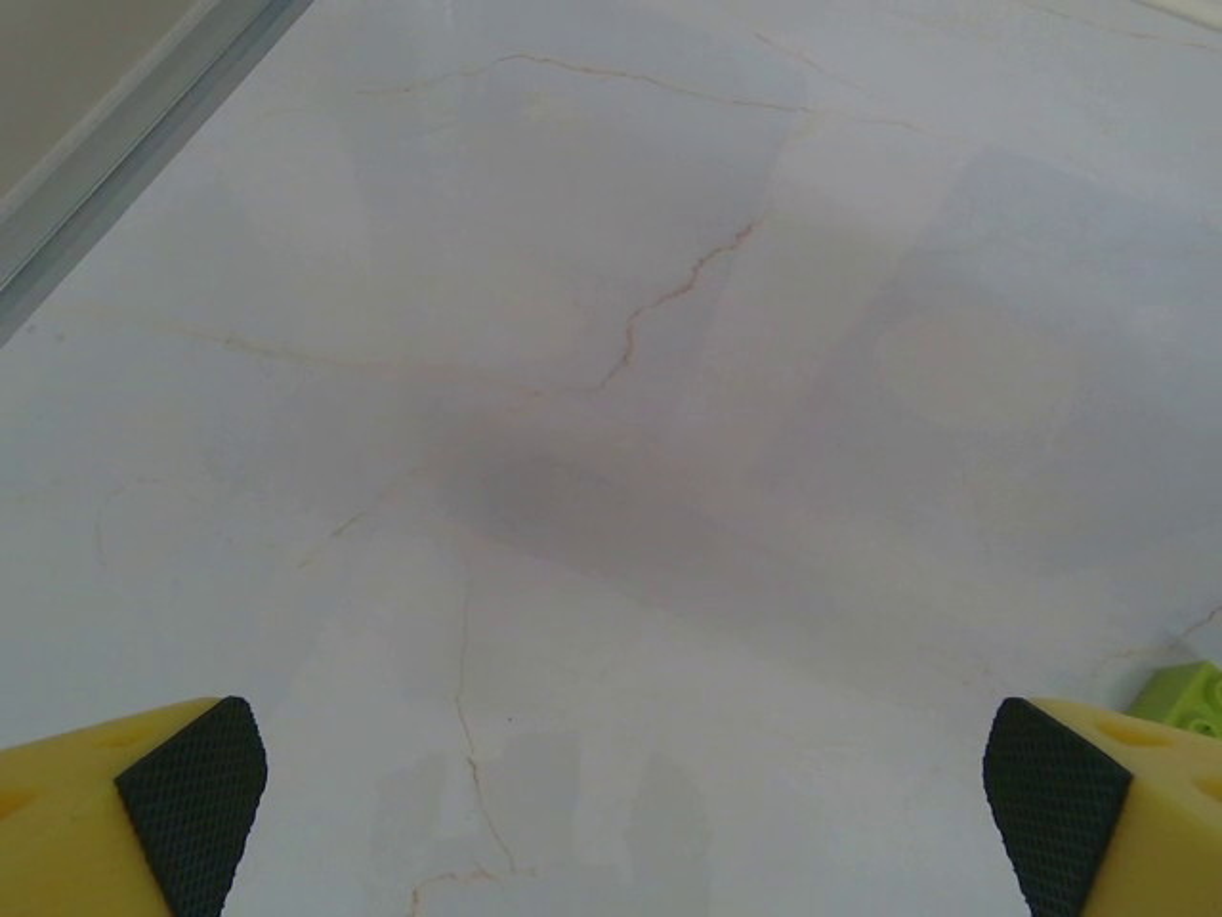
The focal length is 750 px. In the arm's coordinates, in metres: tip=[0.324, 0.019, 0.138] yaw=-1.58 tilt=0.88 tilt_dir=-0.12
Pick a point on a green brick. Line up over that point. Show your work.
Green brick: at (1194, 692)
Going straight down, the gripper lands at: (564, 770)
Gap right in the image ≈ 0.180 m
Gap up in the image ≈ 0.020 m
Image right, in the arm's axes = (cos(yaw), sin(yaw)) = (cos(-1.58), sin(-1.58)) = (-0.009, -1.000)
Image up, in the arm's axes = (-sin(yaw), cos(yaw)) = (1.000, -0.009)
Move = gap right · image right + gap up · image up = 0.180 · (-0.009, -1.000) + 0.020 · (1.000, -0.009) = (0.018, -0.180) m
Goal = tip + move = (0.324, 0.019) + (0.018, -0.180) = (0.342, -0.161) m
Length of the move = √(0.018² + (-0.180)²) = 0.181 m
Already lined up (within 0.02 m)? 0.181 ≥ 0.02, so no
